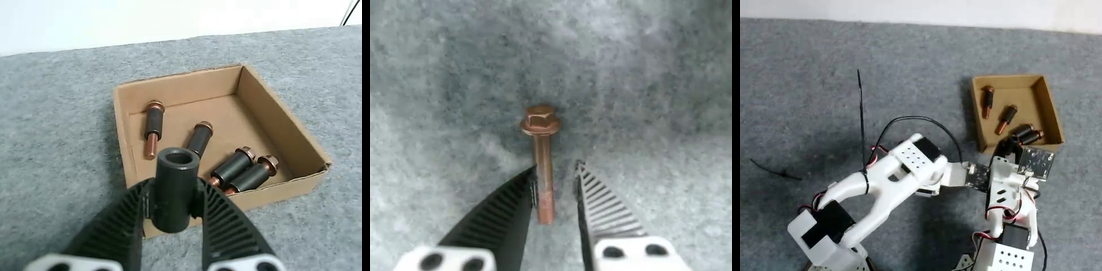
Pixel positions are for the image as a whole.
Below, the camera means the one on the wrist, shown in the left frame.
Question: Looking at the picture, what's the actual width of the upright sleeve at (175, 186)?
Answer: Roughly 2.1 cm

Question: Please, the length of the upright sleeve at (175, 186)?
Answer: Roughly 4.0 cm

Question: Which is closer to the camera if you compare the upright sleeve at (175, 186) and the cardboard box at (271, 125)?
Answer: The upright sleeve

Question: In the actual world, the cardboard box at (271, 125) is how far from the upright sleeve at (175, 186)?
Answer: Roughly 17.6 cm

